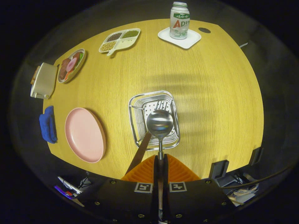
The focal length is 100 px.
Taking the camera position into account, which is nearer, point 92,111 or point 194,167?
point 194,167

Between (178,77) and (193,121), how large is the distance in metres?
0.137

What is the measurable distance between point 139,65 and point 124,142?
0.259 metres

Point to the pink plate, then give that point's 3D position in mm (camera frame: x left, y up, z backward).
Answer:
[85,134], at (230, -87, -301)

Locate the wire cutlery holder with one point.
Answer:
(134, 121)

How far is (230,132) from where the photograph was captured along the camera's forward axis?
0.206 meters

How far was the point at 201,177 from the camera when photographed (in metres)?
0.216

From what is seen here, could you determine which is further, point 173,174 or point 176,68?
point 176,68

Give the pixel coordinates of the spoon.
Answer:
[159,123]

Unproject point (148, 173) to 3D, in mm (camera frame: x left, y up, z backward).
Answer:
(3, -75, -90)

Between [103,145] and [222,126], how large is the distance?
336mm

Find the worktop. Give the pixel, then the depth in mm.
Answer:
(203, 93), 230 mm

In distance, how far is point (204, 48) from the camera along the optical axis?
0.230m

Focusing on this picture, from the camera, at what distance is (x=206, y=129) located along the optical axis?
0.224 meters

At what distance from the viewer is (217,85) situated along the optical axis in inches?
8.68

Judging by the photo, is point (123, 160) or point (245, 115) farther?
point (123, 160)

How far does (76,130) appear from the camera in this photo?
12.13 inches

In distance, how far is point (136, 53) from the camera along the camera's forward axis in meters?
0.279

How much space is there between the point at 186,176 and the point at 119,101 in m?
0.262

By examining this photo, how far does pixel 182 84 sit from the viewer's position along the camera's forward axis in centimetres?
24.3

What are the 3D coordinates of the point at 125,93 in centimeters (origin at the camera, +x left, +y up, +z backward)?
(6.8, 5.9, -27.9)
